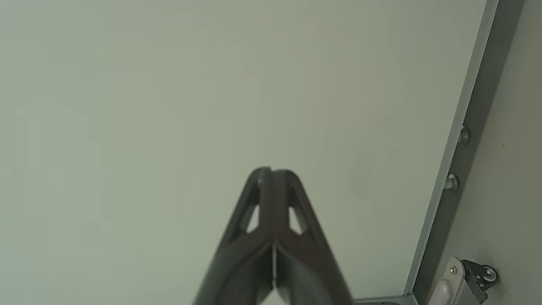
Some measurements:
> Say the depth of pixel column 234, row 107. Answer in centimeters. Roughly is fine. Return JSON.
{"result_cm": 66}
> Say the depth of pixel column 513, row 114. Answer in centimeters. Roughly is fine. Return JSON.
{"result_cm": 68}
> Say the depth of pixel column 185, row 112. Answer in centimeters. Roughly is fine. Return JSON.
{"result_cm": 66}
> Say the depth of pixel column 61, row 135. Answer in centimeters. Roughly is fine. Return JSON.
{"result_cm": 64}
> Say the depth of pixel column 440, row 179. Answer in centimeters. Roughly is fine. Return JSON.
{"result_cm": 78}
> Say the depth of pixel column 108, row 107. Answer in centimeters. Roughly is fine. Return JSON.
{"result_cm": 63}
